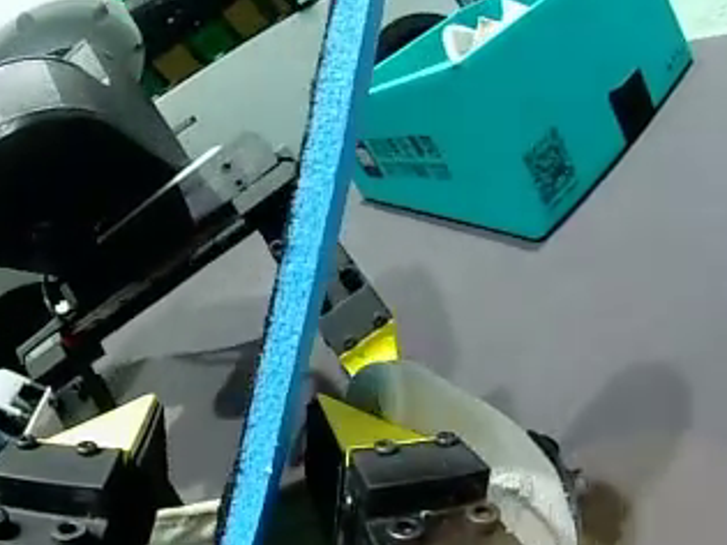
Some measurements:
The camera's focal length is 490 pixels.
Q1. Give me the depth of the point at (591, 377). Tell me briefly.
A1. 22.1 centimeters or so.

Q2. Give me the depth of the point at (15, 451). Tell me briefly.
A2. 7.3 centimeters or so.

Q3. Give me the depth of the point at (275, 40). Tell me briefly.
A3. 239.3 centimeters or so.

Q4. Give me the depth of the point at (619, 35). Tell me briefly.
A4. 33.8 centimeters or so.

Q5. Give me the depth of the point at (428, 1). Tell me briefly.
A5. 269.3 centimeters or so.

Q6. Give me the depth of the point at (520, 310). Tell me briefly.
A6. 29.7 centimeters or so.

